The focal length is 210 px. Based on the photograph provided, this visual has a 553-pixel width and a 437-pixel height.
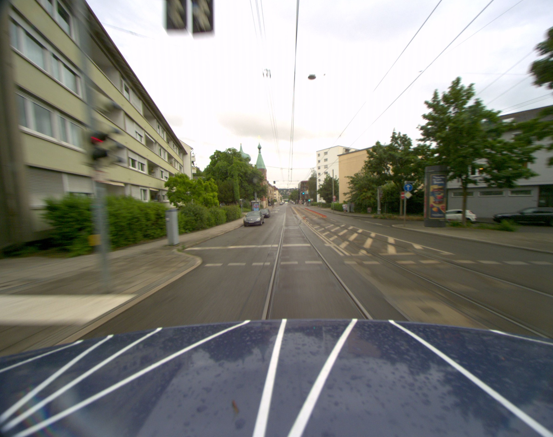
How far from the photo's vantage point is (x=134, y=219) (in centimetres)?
989

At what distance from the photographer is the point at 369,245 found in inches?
384

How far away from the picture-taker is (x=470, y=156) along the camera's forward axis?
1403 cm

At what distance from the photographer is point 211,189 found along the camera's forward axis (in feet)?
86.8

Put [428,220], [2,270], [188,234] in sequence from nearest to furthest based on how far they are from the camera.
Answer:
1. [2,270]
2. [188,234]
3. [428,220]

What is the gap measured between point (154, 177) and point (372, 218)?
93.5ft

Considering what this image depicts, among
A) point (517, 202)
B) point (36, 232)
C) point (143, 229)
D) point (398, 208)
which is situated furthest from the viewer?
point (398, 208)

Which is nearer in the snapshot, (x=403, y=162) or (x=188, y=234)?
(x=188, y=234)

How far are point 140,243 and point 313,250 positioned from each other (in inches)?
337

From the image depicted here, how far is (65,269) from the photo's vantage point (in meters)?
6.51

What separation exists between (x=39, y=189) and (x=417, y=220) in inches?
1219

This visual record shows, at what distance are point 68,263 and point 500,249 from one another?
640 inches

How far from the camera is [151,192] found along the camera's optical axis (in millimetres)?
25341

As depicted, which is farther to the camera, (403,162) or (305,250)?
(403,162)

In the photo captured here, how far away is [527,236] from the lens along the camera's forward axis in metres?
12.4

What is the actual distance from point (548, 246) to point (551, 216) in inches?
559

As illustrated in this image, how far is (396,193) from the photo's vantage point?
30637mm

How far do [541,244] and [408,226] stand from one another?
30.6 feet

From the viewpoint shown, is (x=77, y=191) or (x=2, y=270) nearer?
(x=2, y=270)

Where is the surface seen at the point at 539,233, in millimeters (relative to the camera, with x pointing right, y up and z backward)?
(19118, -1115, -14279)

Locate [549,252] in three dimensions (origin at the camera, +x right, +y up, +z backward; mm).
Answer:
(10371, -1271, -7462)

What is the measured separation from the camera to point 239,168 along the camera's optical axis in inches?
2064

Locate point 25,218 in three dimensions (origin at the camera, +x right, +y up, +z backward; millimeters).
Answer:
(-8780, 19, -7702)
